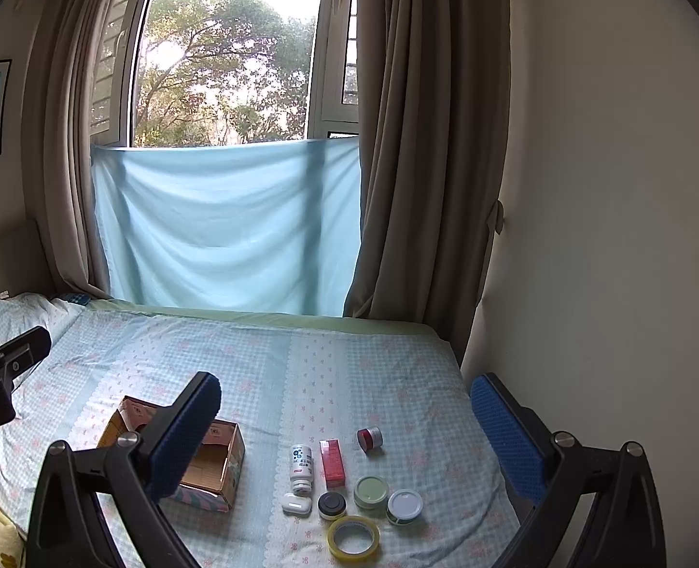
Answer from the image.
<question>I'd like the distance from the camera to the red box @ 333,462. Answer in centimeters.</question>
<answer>53.5 cm from the camera.</answer>
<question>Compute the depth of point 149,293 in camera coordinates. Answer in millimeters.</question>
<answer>I'd say 1230 mm.</answer>
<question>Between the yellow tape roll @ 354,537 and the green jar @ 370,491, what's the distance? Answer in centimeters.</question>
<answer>About 10.6 cm, straight-line.</answer>
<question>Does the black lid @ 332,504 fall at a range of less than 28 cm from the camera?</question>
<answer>no</answer>
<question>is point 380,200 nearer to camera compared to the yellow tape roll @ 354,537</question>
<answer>no</answer>
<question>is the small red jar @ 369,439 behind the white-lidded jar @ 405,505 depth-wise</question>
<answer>yes</answer>
